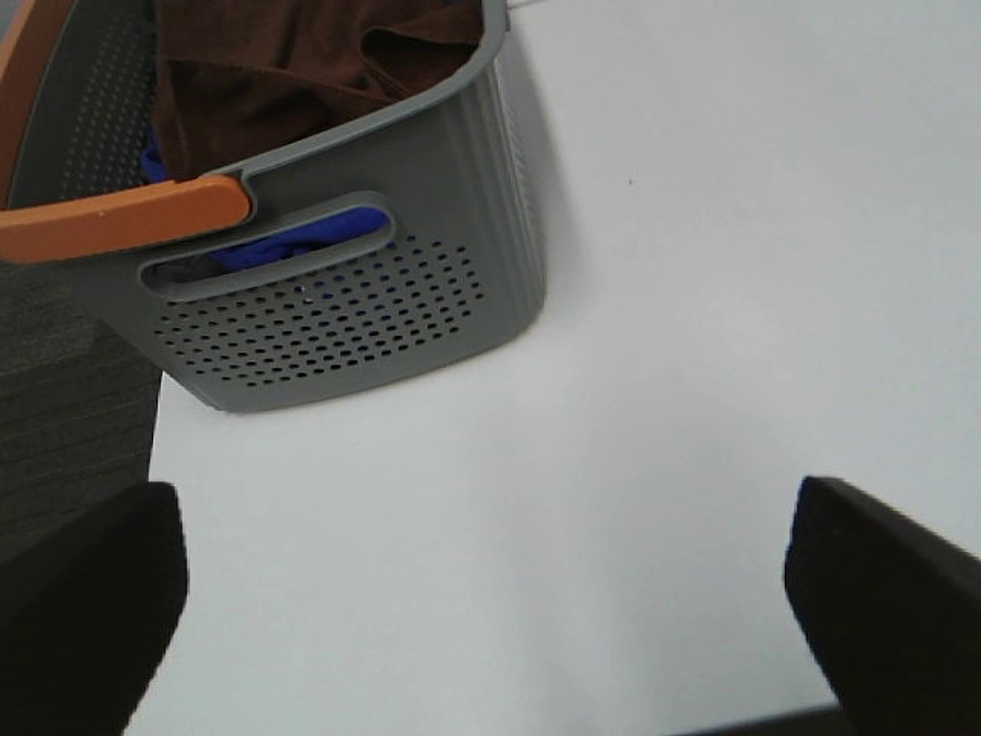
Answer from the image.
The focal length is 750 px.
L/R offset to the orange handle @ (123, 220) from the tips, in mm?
145mm to the left, roughly.

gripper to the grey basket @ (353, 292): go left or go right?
Confirmed: left.

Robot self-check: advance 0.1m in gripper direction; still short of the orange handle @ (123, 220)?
Yes

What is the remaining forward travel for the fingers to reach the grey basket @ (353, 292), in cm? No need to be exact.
It's 26cm.

